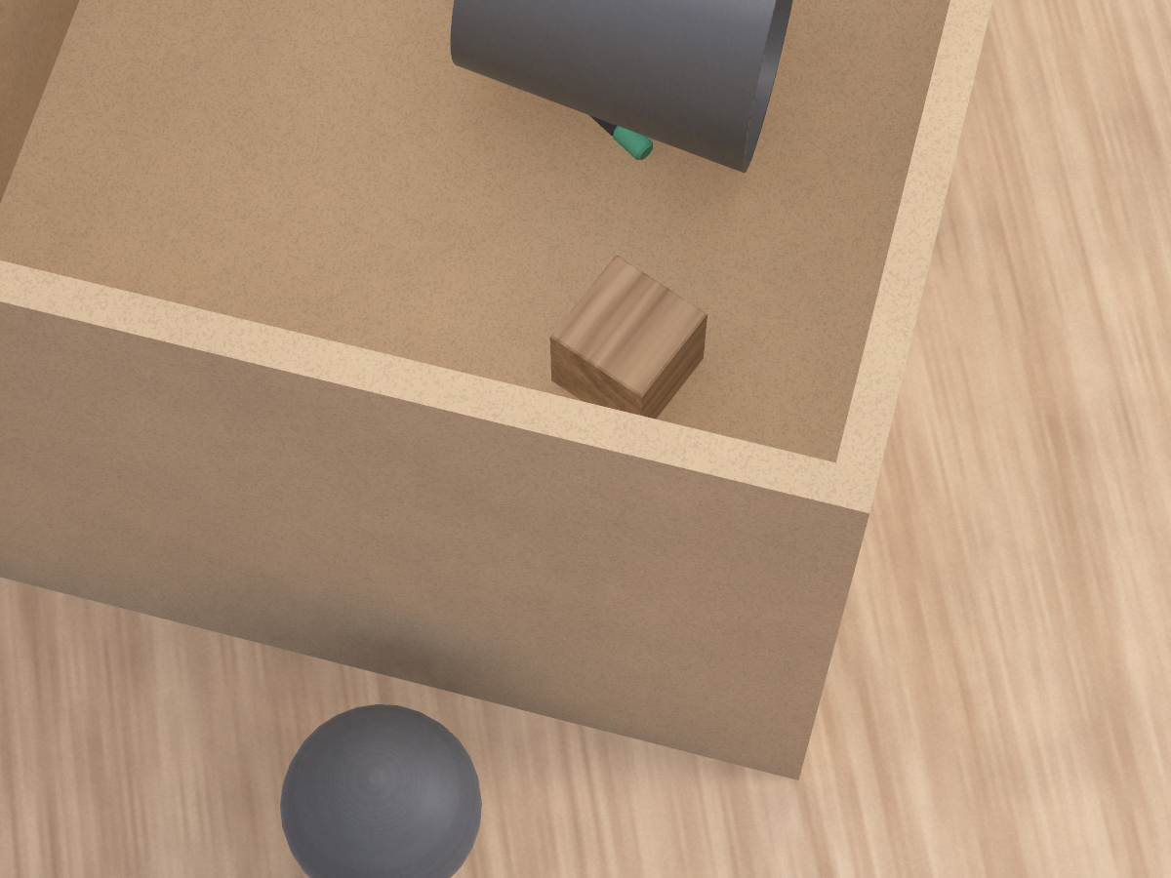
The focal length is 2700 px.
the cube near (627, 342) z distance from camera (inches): 32
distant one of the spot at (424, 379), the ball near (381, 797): ball near (381, 797)
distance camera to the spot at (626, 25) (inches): 32
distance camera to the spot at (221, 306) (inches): 34
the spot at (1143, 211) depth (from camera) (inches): 34
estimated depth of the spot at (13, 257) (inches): 34
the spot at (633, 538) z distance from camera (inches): 25
